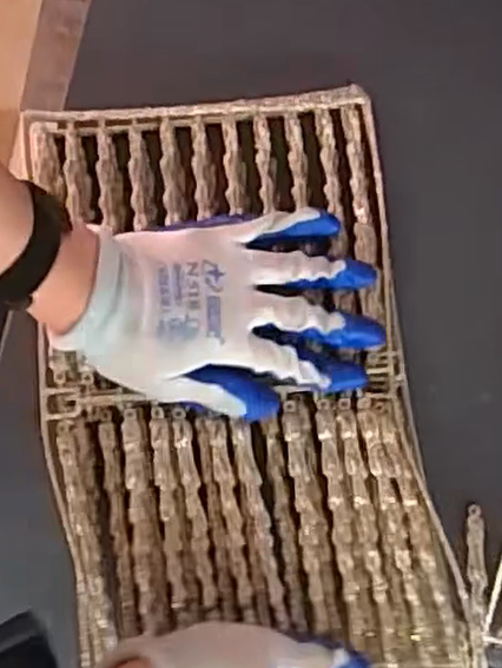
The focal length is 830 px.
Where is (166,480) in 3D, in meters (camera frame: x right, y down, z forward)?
(-0.050, 0.087, 0.497)

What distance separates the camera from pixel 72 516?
49.7 centimetres

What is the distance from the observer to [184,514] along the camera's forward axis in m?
0.492

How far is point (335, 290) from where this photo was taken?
51.2 centimetres

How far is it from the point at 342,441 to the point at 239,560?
0.304 feet

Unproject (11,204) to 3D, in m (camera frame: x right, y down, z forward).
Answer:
(-0.113, -0.061, 0.406)

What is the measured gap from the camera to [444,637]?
46.9 cm

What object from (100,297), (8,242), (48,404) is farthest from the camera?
(48,404)

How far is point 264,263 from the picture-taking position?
19.24 inches

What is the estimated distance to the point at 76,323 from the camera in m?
0.460

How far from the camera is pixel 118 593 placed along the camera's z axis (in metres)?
0.488

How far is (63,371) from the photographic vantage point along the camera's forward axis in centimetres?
51.5

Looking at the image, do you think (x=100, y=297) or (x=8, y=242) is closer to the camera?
(x=8, y=242)

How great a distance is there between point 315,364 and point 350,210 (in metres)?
0.101

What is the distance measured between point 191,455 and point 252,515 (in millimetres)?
52

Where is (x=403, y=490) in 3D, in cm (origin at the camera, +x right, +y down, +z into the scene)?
(9.1, 9.3, 48.7)

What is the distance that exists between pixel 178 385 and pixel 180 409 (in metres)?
0.028

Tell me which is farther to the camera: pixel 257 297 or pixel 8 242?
pixel 257 297

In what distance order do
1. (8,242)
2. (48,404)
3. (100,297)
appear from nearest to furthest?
1. (8,242)
2. (100,297)
3. (48,404)

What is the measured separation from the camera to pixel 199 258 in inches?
19.03

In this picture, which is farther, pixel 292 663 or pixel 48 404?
pixel 48 404

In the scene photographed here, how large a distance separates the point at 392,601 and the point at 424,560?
30mm

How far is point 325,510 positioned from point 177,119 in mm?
259
